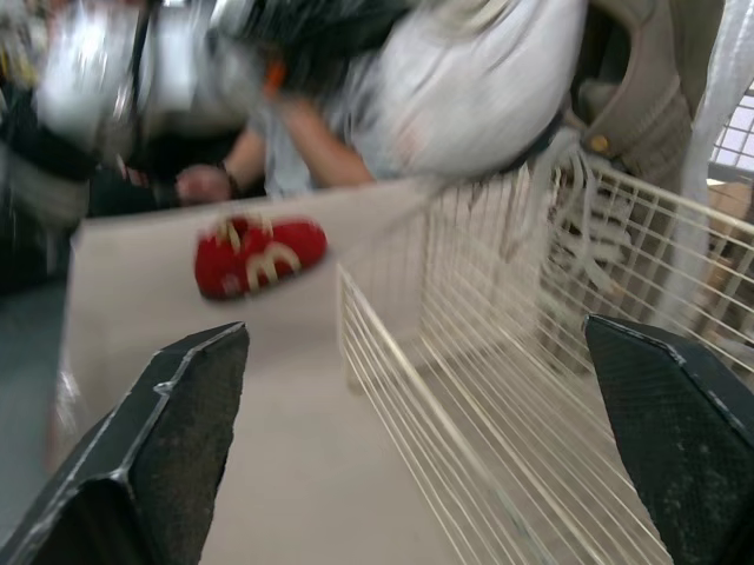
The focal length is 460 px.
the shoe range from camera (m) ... 0.44
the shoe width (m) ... 0.07
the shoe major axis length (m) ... 0.13
